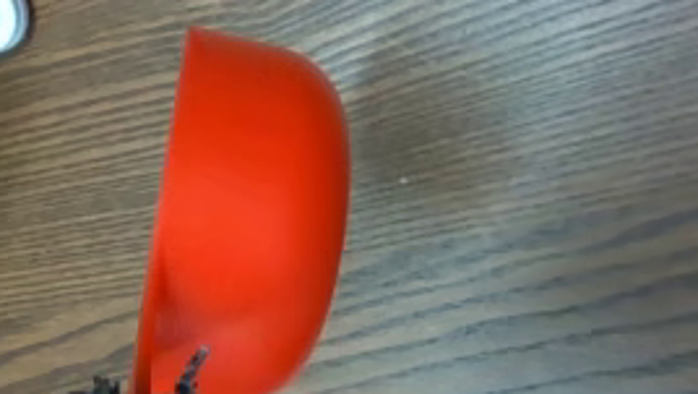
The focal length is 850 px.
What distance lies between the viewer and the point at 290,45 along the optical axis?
0.273 metres

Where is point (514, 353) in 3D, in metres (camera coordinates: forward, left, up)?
(0.274, -0.047, -0.046)

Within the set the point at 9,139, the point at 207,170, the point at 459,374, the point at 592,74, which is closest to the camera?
the point at 207,170

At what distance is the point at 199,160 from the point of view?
11.6 centimetres

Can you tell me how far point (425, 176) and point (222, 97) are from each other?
15.4cm

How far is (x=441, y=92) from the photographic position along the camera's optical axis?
0.266m

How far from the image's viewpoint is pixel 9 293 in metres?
0.313

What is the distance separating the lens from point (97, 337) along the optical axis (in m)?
0.307

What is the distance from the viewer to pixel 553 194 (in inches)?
10.39

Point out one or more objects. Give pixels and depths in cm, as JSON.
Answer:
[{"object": "red scoop", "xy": [253, 217], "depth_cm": 11.8}]

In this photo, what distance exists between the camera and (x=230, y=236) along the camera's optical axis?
0.116 m

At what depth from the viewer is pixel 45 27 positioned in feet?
0.957

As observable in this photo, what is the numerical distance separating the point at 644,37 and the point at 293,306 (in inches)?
6.58

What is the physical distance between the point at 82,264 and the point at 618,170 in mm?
181

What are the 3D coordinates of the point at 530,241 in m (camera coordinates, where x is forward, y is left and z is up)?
(0.268, -0.051, -0.012)

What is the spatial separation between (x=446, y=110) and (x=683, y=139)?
0.063 meters

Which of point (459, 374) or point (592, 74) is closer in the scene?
point (592, 74)

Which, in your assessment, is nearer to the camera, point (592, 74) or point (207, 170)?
point (207, 170)
